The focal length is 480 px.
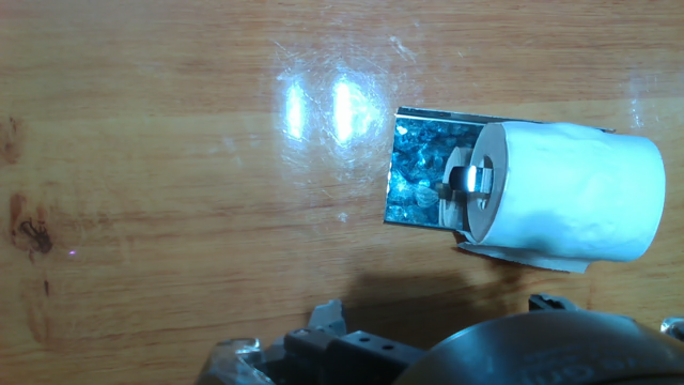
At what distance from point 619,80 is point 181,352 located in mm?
451

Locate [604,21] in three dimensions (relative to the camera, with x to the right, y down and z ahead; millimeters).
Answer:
(221, -150, 420)

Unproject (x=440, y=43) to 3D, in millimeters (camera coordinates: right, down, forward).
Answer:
(80, -132, 422)

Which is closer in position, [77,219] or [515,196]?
[515,196]

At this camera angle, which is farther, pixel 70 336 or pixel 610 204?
pixel 70 336

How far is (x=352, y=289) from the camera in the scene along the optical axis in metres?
0.428

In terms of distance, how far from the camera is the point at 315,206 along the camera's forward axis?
1.397 feet

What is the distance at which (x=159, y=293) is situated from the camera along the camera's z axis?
0.429 metres

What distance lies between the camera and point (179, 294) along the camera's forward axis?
429 mm

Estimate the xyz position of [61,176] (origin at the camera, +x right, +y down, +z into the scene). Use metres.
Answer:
(-0.252, -0.016, 0.426)

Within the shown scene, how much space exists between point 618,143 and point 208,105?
0.322m

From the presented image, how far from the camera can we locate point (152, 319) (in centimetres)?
43.0

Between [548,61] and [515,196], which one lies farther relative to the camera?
[548,61]

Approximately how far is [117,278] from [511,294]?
34.8 cm

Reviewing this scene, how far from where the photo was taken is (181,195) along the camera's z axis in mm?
426

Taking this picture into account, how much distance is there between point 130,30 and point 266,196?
0.608 feet

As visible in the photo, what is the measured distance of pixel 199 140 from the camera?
16.73 inches

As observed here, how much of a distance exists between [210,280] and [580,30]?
1.280ft

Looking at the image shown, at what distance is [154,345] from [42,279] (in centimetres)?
11.5

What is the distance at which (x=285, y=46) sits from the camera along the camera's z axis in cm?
42.3

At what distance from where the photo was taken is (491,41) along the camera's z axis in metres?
0.421
